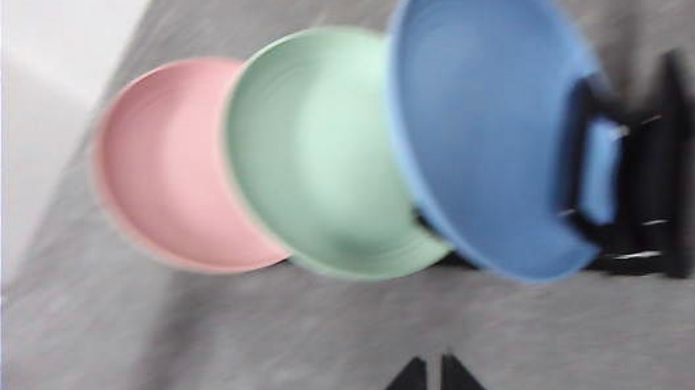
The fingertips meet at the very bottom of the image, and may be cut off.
lateral correction for the blue plate at 489,59 ... right
the green plate at 310,160 lateral side relative to the gripper ... left
up-down alignment to the blue plate at 489,59, tool frame ... 4.0 cm up
